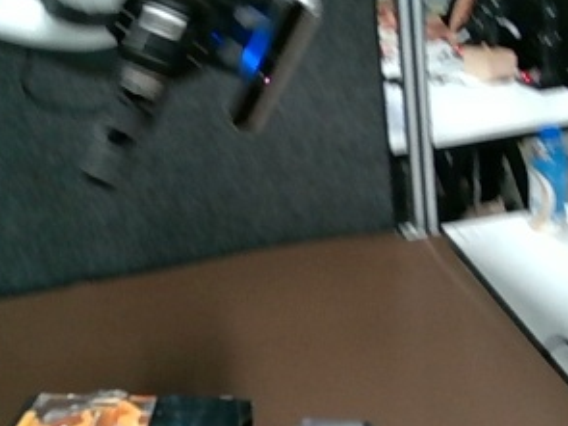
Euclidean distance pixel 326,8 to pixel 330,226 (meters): 0.42
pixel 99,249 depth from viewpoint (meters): 1.46
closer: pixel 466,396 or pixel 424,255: pixel 466,396
